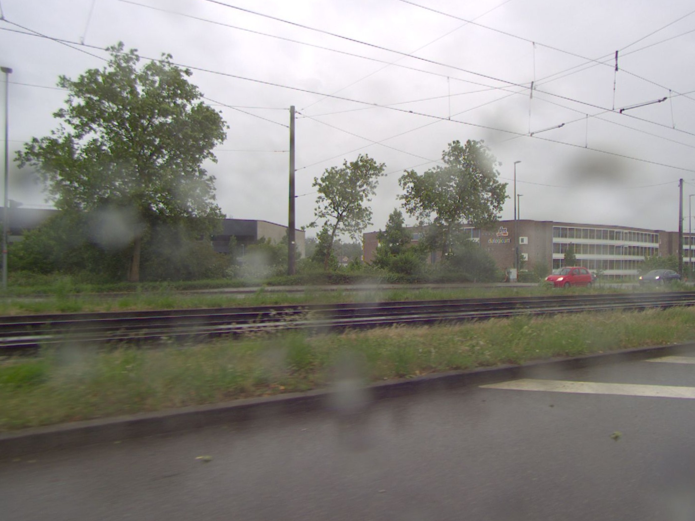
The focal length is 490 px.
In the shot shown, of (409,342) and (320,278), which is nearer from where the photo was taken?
(409,342)

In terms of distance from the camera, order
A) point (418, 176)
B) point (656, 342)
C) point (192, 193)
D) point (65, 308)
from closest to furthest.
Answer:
point (656, 342) → point (65, 308) → point (192, 193) → point (418, 176)

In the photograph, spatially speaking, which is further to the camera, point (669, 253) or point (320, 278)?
point (669, 253)

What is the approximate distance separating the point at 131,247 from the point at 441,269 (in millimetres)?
23267

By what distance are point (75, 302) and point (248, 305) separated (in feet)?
13.6

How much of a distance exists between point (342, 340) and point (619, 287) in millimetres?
19839

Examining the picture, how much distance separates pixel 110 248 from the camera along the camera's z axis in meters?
30.7

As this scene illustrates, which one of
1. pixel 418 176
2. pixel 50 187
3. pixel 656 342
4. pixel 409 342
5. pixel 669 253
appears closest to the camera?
pixel 409 342

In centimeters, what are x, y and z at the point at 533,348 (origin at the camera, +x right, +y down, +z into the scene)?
(257, 116, 667)

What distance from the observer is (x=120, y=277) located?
30.0m

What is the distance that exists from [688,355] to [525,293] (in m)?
11.4

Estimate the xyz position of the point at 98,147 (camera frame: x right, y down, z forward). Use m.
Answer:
(-12.93, -5.65, 25.73)

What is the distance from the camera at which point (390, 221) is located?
4947cm

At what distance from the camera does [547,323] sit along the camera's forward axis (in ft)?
27.3

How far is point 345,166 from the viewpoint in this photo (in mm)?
34012

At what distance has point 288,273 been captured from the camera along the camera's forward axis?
1279 inches

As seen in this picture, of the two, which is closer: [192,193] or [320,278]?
[192,193]

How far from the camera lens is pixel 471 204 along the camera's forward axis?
37251mm

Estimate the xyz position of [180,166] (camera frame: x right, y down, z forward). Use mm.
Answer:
(-9680, -5254, 28573)

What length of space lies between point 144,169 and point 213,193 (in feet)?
12.7

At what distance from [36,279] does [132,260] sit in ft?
18.4

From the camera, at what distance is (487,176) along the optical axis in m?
39.3

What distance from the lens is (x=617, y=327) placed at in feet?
26.9
